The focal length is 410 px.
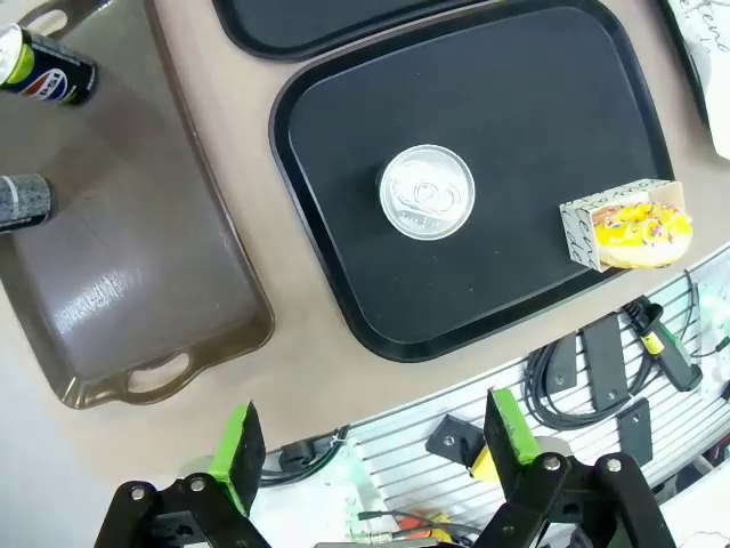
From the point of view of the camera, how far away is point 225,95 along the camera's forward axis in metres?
0.309

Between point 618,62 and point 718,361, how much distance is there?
0.553 meters

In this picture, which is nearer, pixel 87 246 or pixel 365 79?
pixel 365 79

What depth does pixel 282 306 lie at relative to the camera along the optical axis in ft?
1.156

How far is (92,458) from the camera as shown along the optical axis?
1.343 feet

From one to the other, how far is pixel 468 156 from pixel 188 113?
0.238 meters

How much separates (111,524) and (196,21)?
14.42 inches

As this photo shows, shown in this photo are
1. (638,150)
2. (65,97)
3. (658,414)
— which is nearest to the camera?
(65,97)

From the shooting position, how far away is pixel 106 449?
1.320 ft

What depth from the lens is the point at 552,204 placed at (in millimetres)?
333

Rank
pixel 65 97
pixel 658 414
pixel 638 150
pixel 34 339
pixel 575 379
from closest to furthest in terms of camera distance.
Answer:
pixel 65 97, pixel 638 150, pixel 34 339, pixel 575 379, pixel 658 414

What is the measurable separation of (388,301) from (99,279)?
278 millimetres

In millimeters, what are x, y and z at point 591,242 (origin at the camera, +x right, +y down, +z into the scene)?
(179, -29, 293)

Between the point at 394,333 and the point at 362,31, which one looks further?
the point at 394,333

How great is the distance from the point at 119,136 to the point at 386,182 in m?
0.264

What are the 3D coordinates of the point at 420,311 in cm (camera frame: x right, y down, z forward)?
(4.8, 2.7, 35.4)

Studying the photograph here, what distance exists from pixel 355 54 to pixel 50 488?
2.306ft

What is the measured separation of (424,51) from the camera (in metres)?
0.301

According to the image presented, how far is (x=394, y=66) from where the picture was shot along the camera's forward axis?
304 mm

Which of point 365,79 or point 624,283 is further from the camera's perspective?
point 624,283

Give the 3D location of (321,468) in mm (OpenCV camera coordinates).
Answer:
(-61, 264, 534)

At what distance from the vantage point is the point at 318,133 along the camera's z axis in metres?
0.317

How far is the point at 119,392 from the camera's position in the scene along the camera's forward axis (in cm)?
35.9
